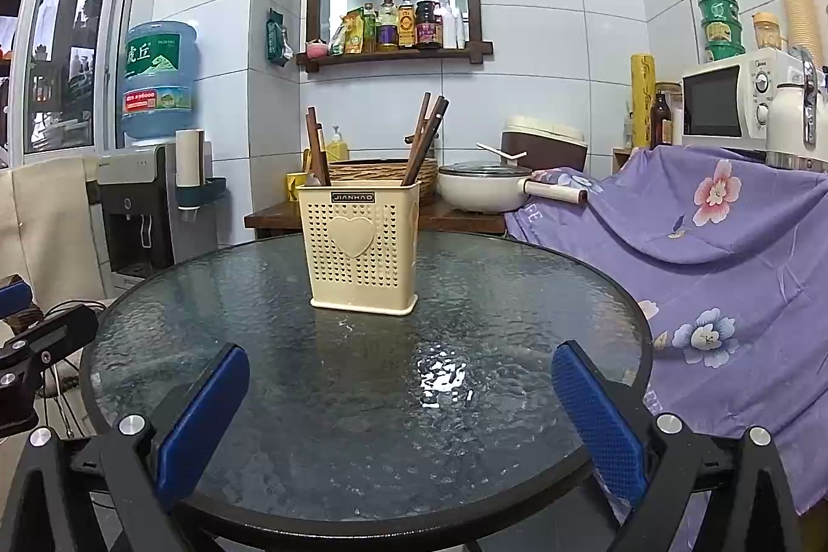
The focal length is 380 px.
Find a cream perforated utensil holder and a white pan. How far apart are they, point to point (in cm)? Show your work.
Cream perforated utensil holder: at (360, 230), depth ≈ 43.4 cm
White pan: at (469, 185), depth ≈ 101.2 cm
Offset in the image plane ≈ 26.7 cm
Depth offset = 101.2 - 43.4 = 57.8 cm
Total distance = √(offset in the image plane² + depth offset²) = √(26.7² + 57.8²) = 63.7 cm
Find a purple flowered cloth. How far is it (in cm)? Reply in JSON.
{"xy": [691, 246], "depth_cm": 62.3}
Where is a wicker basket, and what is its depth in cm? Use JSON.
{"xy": [356, 169], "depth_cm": 106.8}
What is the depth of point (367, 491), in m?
0.20
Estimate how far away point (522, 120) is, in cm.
117.5
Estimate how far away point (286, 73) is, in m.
1.35
